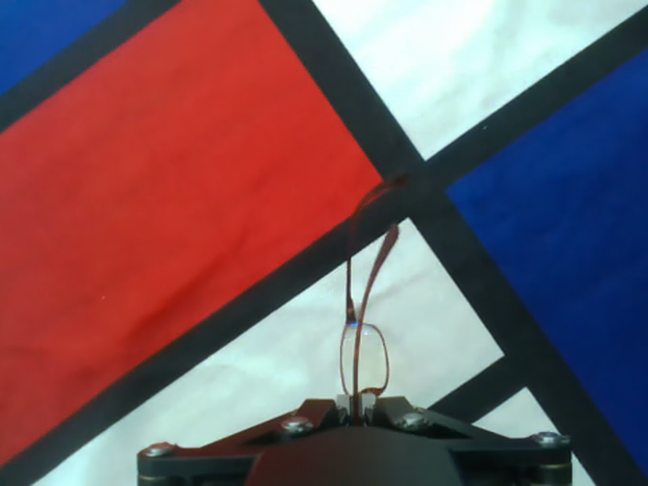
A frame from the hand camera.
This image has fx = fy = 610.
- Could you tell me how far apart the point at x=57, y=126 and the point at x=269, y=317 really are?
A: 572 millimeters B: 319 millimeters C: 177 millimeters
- C
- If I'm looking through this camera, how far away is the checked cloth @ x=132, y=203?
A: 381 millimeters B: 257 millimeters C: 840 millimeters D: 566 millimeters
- A
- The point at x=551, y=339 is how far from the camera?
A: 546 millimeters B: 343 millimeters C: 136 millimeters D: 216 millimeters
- B
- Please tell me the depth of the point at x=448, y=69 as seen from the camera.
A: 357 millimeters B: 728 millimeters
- A
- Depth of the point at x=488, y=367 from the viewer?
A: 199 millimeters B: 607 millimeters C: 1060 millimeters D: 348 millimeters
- D
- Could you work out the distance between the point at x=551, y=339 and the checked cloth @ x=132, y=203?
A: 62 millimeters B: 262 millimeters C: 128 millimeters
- B
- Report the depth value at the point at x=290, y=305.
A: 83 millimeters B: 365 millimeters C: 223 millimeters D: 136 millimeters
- B
